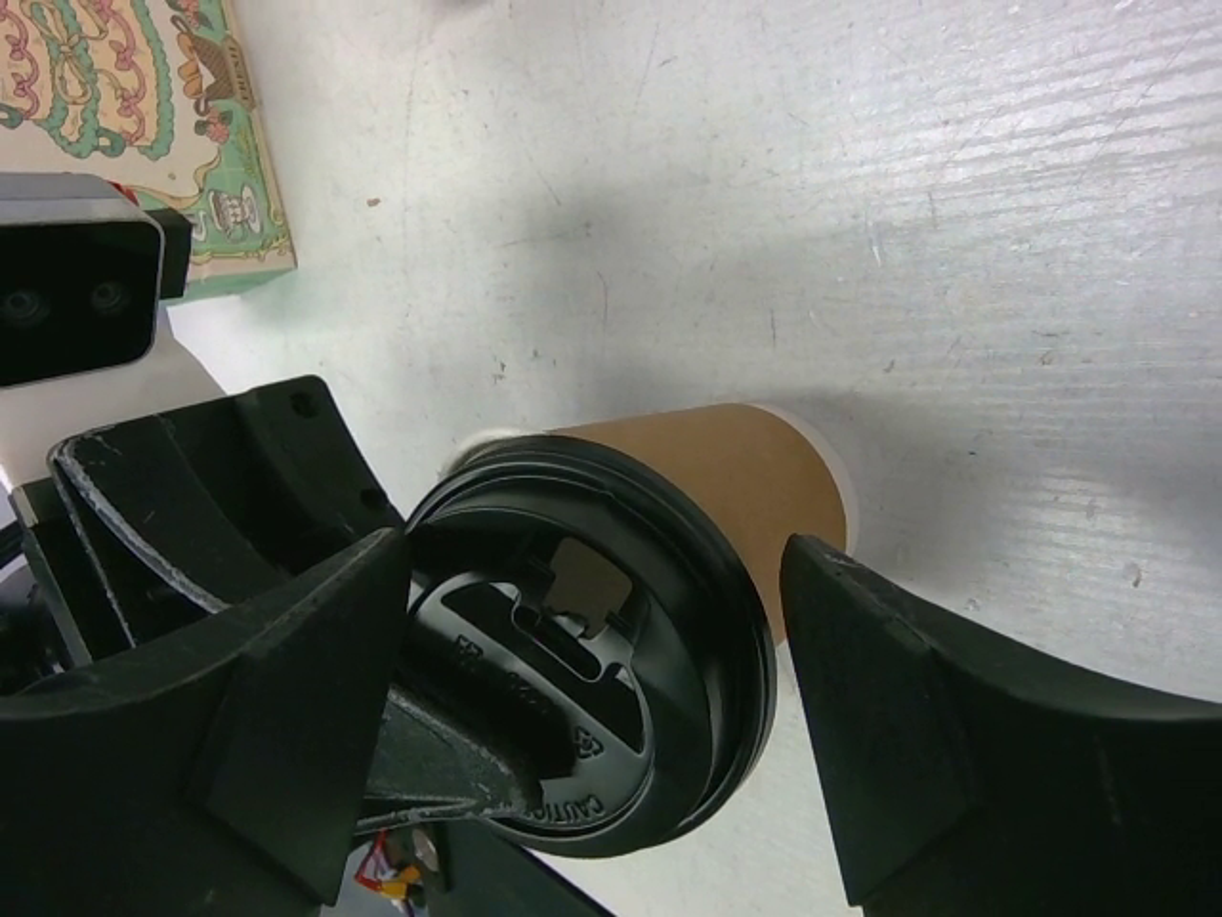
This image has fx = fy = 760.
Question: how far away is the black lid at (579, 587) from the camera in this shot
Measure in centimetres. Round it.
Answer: Roughly 14 cm.

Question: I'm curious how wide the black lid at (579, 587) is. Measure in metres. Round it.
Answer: My estimate is 0.06 m.

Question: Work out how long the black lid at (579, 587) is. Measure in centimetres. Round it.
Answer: Looks like 8 cm.

